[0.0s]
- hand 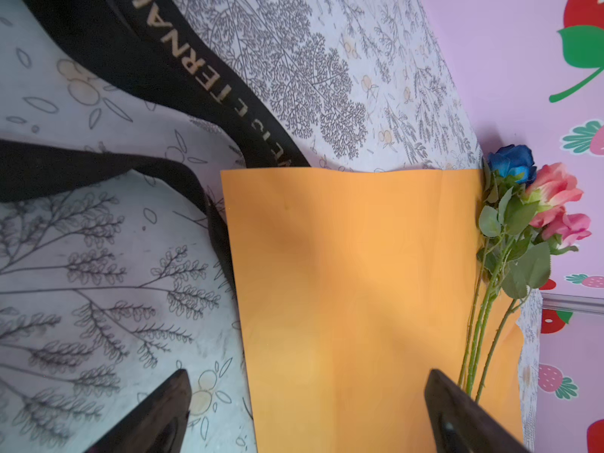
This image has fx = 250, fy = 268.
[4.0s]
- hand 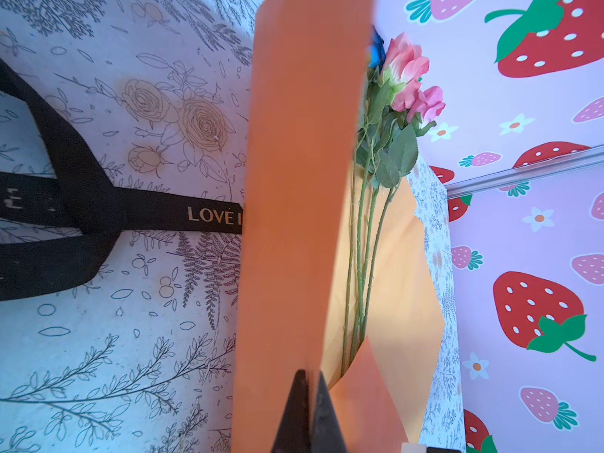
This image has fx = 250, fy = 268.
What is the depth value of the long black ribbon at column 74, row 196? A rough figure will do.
About 14 cm from the camera.
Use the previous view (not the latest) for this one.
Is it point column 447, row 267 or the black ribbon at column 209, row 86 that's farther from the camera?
That's point column 447, row 267.
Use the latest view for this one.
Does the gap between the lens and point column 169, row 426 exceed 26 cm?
No.
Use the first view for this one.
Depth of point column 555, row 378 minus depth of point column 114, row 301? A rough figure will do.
It's 52 cm farther away.
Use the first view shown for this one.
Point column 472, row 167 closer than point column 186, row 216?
No.
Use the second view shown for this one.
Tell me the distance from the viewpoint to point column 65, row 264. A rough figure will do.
The camera is 13 cm from point column 65, row 264.
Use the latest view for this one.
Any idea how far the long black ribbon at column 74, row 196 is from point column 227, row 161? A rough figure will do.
Roughly 10 cm.
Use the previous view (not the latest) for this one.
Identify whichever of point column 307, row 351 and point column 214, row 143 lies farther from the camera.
The farther one is point column 307, row 351.
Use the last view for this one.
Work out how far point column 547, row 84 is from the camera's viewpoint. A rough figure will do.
About 46 cm.
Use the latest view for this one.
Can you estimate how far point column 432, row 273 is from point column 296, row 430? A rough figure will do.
The distance is about 59 cm.
